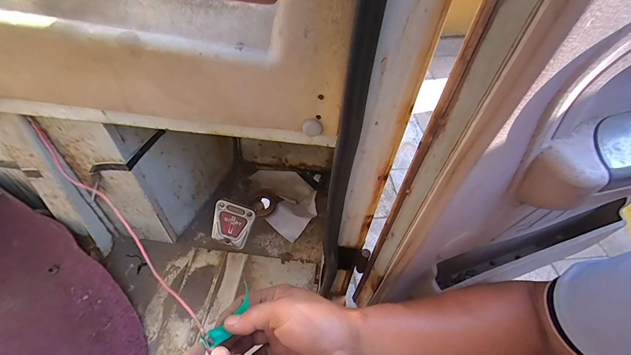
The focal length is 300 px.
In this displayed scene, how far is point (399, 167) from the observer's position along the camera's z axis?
3.829 ft

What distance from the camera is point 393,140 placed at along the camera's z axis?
0.849 feet

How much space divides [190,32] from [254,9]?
56 mm

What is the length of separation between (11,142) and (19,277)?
0.982 ft

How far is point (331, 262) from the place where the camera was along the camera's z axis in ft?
1.390

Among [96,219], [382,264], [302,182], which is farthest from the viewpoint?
[302,182]

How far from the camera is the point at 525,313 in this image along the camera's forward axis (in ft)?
1.031

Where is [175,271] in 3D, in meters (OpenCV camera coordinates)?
(-0.265, 0.178, 0.573)

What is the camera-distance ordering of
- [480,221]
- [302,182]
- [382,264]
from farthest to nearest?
1. [302,182]
2. [382,264]
3. [480,221]

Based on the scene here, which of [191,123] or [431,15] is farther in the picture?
[191,123]

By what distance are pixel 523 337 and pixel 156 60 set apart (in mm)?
435

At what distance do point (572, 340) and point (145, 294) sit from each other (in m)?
0.614

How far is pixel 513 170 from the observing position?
0.257 metres

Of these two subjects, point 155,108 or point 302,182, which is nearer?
point 155,108

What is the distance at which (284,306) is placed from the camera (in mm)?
286

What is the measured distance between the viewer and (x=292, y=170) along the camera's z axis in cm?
73.9

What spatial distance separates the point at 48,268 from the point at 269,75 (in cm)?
60.9

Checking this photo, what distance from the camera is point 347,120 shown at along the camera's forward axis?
0.774ft

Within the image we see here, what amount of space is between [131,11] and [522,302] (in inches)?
18.39

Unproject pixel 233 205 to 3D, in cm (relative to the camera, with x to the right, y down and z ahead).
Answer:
(-13.5, 4.6, 49.9)

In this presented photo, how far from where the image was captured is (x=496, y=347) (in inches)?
12.08

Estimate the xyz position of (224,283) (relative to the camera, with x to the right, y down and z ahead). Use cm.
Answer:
(-17.0, 19.8, 56.2)

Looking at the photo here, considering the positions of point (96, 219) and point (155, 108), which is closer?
point (155, 108)
